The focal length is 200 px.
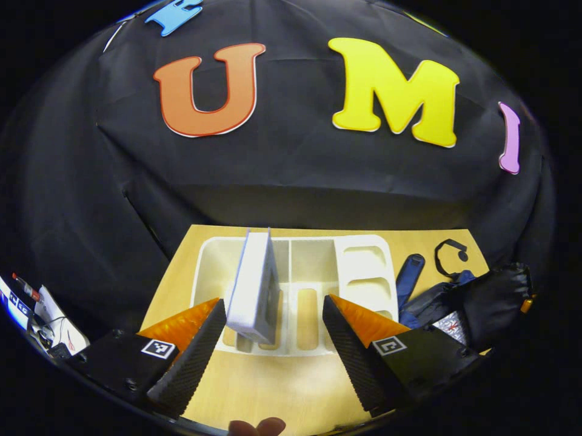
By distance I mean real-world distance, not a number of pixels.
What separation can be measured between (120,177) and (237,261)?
52.9cm

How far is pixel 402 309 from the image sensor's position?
365mm

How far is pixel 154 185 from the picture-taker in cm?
50.9

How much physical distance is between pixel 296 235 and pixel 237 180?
0.828 ft

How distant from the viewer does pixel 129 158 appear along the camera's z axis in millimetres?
422

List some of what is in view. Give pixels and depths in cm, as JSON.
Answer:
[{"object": "pale book", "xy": [253, 284], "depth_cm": 21.2}, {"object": "cream bookshelf", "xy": [308, 284], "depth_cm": 43.8}]

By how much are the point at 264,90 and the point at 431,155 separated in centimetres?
45.2

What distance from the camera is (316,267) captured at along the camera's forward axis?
1.294 ft

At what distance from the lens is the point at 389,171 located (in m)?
0.444

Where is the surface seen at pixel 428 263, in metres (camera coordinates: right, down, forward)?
(0.447, 0.160, 0.493)

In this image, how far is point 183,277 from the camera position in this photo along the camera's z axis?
0.448 metres

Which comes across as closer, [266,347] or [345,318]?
[345,318]

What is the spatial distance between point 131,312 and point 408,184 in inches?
47.49

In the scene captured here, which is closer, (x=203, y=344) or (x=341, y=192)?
(x=203, y=344)

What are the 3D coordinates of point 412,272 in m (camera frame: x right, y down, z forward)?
(0.355, 0.176, 0.462)

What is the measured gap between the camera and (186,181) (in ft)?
1.619

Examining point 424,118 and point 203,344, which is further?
point 424,118

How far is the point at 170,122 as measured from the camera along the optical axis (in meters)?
0.368
